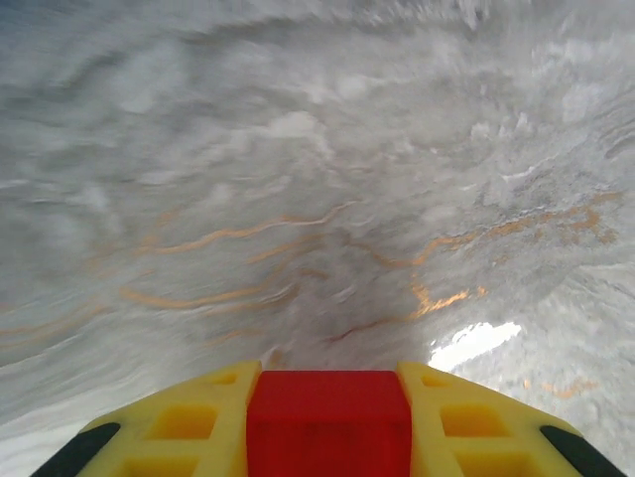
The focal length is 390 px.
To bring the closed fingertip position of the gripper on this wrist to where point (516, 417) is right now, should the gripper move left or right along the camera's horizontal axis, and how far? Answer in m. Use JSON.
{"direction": "right", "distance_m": 0.031}

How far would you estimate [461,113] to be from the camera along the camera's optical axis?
0.346 feet

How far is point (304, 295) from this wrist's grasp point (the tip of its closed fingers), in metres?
0.027

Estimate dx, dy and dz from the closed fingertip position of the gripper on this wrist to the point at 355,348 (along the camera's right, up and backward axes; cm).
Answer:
(0.8, 0.3, -2.0)

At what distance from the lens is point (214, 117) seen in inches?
4.24

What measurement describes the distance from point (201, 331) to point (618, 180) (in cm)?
12.5

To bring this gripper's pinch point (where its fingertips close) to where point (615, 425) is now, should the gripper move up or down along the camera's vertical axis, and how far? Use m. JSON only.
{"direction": "down", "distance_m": 0.019}

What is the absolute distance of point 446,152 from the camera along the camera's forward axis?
0.107 metres

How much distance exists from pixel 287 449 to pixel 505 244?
0.078m

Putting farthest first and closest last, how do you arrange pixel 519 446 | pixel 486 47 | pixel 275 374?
pixel 486 47, pixel 275 374, pixel 519 446

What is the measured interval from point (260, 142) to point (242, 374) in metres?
0.061

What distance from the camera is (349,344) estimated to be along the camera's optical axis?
113mm

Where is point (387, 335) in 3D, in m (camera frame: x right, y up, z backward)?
(0.019, -0.028, -0.112)

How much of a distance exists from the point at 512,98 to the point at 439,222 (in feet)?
0.126

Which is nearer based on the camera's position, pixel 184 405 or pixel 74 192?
pixel 184 405

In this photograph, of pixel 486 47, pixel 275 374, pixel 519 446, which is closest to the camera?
pixel 519 446

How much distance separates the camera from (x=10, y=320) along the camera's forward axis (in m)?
0.115

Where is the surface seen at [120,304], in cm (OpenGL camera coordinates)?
(-5.9, -1.9, -11.4)

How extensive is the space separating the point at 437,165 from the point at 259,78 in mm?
54

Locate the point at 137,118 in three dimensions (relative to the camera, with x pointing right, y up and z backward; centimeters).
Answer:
(-5.2, 3.4, -10.8)

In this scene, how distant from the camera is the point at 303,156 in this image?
0.354ft

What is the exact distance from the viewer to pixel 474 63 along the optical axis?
0.104m

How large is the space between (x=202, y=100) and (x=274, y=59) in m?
0.023

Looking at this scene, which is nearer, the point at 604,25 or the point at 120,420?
the point at 120,420

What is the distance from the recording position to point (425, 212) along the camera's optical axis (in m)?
0.108

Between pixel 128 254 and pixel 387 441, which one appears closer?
pixel 387 441

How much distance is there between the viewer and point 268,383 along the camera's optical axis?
7.9cm
